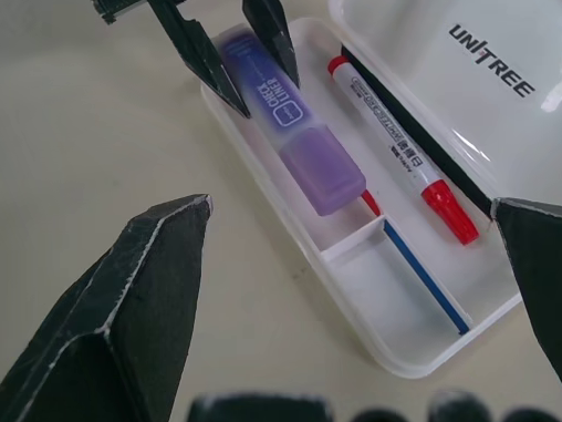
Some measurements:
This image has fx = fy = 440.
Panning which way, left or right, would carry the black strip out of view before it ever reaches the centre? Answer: left
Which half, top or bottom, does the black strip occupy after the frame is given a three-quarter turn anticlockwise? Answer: bottom
